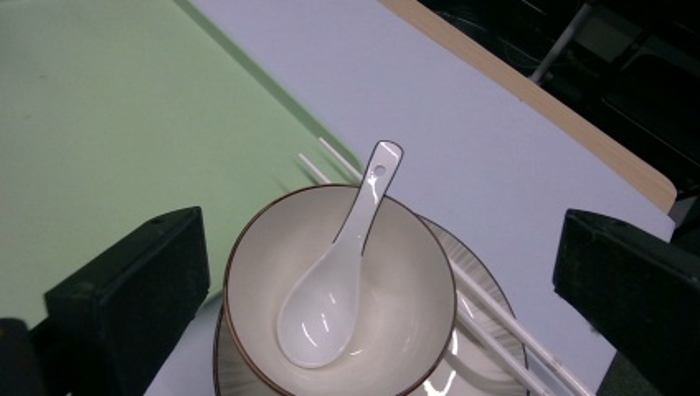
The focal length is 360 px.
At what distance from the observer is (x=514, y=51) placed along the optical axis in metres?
1.734

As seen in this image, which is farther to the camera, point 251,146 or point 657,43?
point 657,43

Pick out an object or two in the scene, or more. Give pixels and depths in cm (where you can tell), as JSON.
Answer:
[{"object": "bowl", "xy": [410, 289], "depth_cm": 21.4}, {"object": "chopsticks", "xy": [517, 322]}, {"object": "plate", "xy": [461, 363], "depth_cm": 21.6}]

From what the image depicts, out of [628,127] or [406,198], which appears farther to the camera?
[628,127]

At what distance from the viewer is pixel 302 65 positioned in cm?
37.8

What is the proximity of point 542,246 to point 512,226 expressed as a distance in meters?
0.028

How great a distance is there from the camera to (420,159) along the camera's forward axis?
1.087 ft

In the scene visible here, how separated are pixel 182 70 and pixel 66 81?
0.301 ft

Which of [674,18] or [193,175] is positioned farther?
[674,18]

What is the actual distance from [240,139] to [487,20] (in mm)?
1879

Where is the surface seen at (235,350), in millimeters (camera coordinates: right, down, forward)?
(-60, 80, 186)

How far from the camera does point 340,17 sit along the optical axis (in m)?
0.448

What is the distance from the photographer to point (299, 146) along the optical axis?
308 millimetres

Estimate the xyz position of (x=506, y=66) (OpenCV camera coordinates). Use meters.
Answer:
(0.207, -0.173, 0.473)

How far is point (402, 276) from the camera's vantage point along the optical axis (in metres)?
0.221

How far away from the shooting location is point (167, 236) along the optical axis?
2.83 inches

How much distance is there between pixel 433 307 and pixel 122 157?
24.7 cm

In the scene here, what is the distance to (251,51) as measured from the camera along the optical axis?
0.374m
